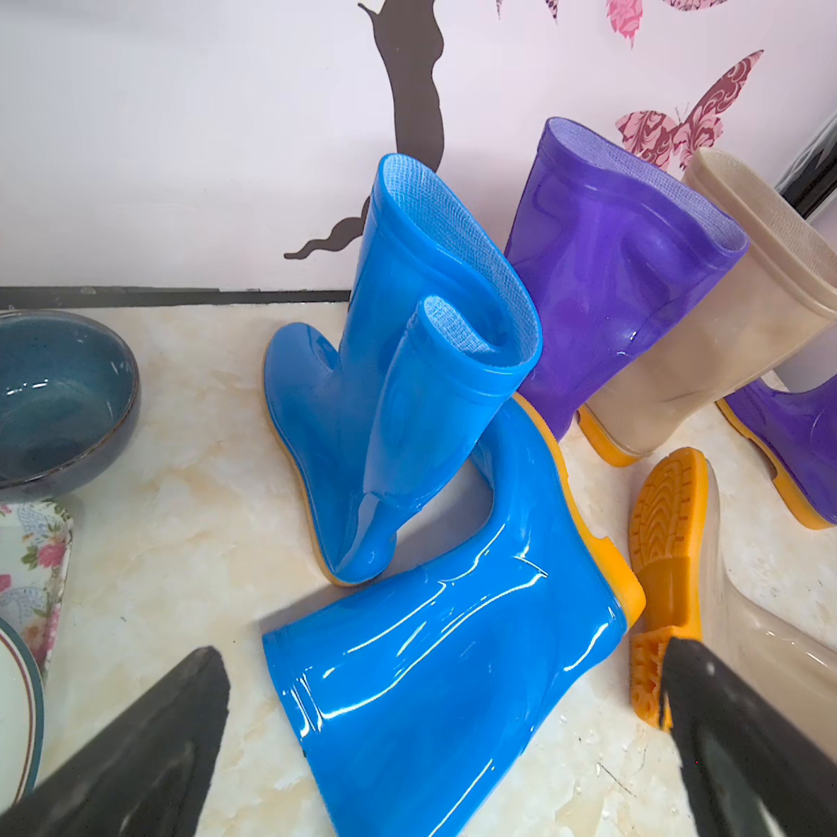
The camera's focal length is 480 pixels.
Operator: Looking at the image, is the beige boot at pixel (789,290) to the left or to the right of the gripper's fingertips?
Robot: right
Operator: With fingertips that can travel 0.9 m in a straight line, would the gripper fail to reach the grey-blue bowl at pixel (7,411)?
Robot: no
